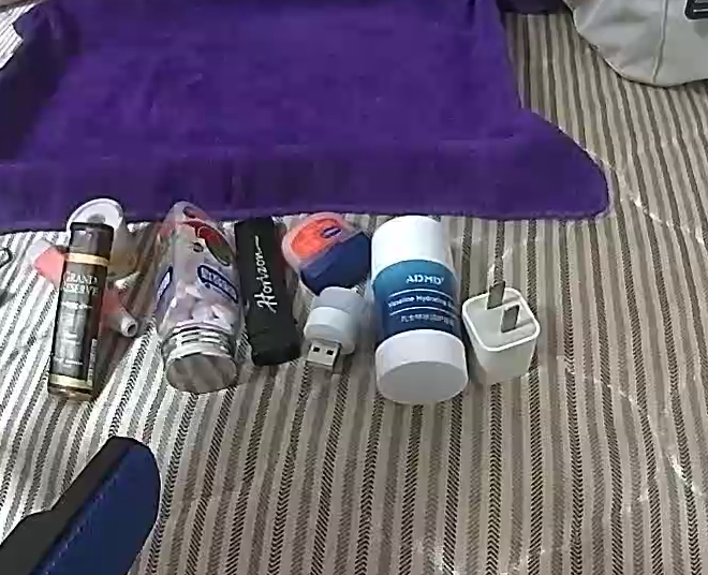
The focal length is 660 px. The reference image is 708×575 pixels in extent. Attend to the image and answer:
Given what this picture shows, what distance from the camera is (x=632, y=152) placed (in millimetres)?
348

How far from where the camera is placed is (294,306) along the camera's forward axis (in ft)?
0.990

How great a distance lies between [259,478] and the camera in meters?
0.251

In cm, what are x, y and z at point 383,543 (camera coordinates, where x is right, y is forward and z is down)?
(0.9, 23.2, 9.5)

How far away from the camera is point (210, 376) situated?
268 mm

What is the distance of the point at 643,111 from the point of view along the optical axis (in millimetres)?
370

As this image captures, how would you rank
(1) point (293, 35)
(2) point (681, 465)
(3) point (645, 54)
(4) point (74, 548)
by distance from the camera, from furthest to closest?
(1) point (293, 35) → (3) point (645, 54) → (2) point (681, 465) → (4) point (74, 548)

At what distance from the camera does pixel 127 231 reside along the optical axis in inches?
12.28

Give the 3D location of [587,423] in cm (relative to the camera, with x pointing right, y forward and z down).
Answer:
(9.4, 25.5, 5.7)

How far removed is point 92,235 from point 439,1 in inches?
11.36

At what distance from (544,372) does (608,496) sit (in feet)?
0.201

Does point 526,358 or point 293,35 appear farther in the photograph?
point 293,35

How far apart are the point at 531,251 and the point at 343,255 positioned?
91mm

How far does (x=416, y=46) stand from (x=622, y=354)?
24.8 centimetres

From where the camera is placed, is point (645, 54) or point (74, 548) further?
point (645, 54)

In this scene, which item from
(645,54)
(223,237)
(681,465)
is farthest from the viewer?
(645,54)

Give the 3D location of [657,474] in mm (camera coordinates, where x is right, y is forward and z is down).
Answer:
(118, 236, 76)

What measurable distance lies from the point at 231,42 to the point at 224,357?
0.858 feet

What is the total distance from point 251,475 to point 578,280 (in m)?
0.171

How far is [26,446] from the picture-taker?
26.4 centimetres

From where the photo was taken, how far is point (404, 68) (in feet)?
1.308

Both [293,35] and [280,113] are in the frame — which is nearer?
[280,113]

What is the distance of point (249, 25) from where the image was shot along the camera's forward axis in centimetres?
44.4
